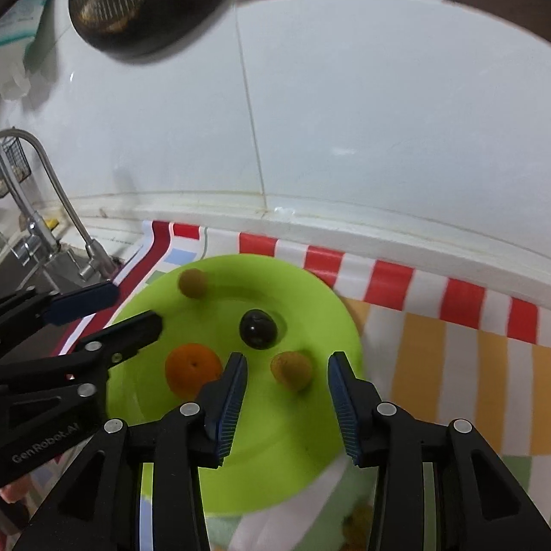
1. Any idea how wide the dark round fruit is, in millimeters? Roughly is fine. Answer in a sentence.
The dark round fruit is approximately 31mm in width.
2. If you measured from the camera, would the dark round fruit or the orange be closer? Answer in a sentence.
Of the dark round fruit and the orange, nearest the camera position is the orange.
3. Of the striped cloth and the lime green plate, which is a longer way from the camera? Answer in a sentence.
Of the striped cloth and the lime green plate, the one with the larger depth is the striped cloth.
